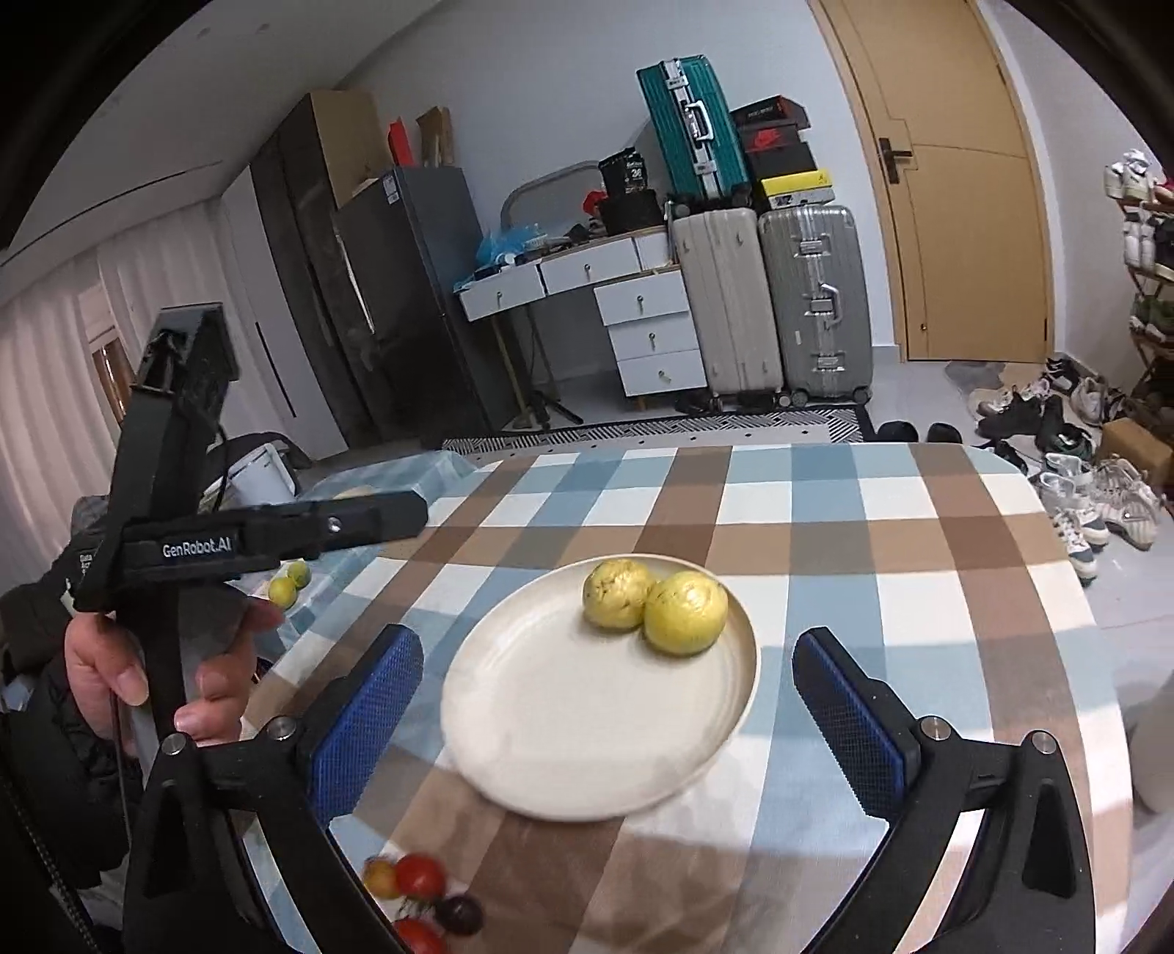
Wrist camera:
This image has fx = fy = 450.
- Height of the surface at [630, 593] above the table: 32 millimetres
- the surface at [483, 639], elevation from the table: 21 millimetres
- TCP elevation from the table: 134 millimetres
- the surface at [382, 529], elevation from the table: 167 millimetres
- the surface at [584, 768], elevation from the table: 0 millimetres
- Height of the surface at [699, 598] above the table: 46 millimetres
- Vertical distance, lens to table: 230 millimetres
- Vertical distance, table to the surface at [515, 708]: 0 millimetres
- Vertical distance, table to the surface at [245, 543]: 195 millimetres
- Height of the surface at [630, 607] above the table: 24 millimetres
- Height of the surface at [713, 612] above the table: 37 millimetres
